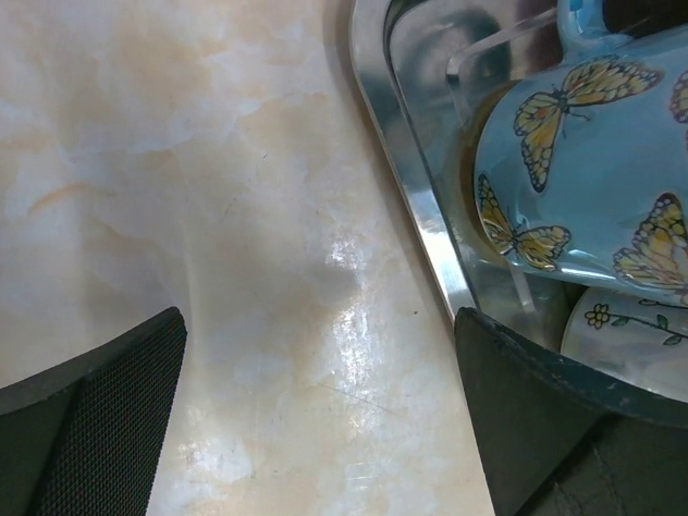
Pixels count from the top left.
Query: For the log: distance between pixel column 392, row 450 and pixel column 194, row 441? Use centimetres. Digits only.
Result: 8.2
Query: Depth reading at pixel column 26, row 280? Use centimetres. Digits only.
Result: 13.4
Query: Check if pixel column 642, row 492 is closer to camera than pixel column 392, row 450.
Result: Yes
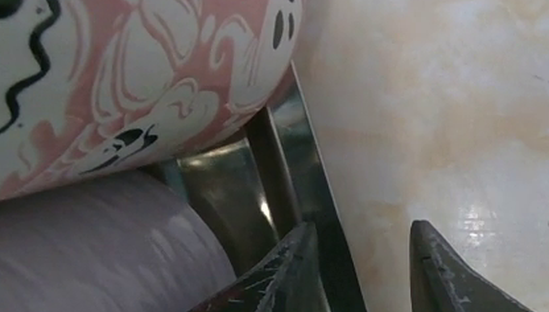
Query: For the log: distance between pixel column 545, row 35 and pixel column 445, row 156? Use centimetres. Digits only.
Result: 4.5
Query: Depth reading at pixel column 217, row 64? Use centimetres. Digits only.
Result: 10.4
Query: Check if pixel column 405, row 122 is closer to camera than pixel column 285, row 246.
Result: No
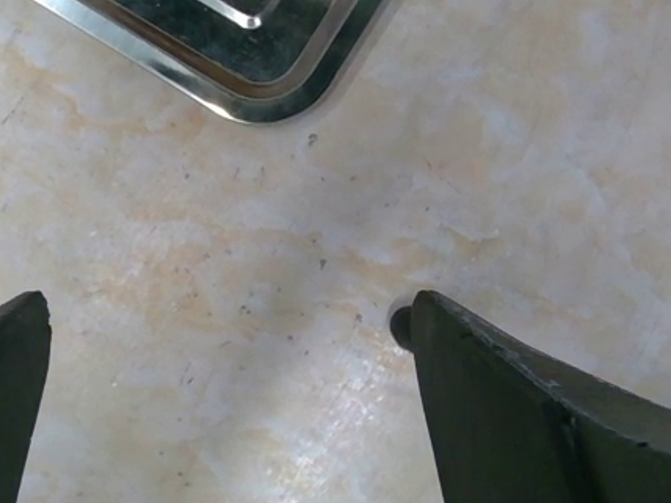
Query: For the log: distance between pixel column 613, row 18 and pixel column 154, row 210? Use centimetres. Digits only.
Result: 22.7
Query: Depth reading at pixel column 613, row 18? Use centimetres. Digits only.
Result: 31.8
